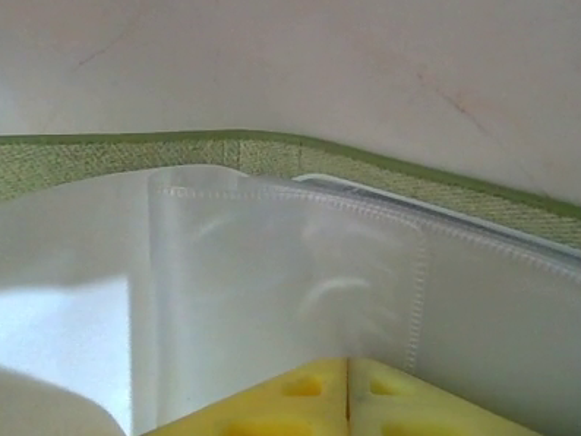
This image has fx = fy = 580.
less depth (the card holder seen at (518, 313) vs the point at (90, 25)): The card holder seen at (518, 313)
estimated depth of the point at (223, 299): 4.9 inches
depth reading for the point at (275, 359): 4.6 inches
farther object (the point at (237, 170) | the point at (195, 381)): The point at (195, 381)
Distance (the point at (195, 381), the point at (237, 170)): 2.1 inches
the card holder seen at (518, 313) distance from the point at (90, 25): 4.9 inches
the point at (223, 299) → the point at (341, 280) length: 1.3 inches
